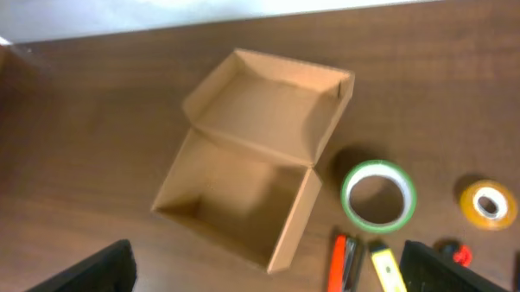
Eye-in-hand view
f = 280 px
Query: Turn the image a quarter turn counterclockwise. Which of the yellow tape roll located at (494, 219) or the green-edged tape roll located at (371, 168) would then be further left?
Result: The green-edged tape roll.
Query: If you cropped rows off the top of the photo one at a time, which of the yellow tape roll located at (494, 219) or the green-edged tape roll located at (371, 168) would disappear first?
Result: The green-edged tape roll.
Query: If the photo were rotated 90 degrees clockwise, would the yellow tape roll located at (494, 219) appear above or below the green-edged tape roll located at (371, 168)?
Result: Below.
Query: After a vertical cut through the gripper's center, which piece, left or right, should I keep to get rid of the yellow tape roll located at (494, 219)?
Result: Left.
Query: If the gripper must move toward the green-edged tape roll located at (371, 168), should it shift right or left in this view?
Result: Right.
